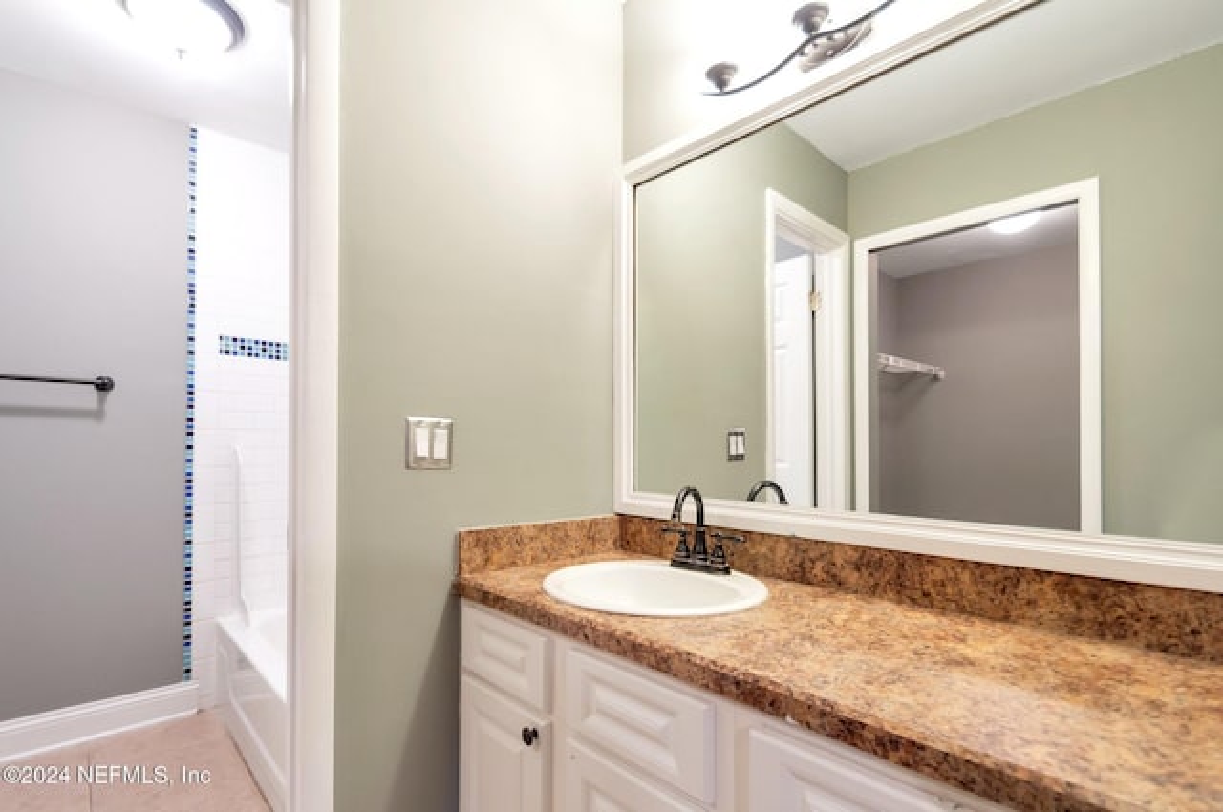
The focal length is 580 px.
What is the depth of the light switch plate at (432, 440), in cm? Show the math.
Endpoints: (429, 417), (429, 470)
Actual size ~ 11.7 cm
Size in pixels = 470 - 417 = 53 px
Distance from the camera = focal length * actual size / size in pixels = 580 * 11.7 / 53 = 128.0 cm
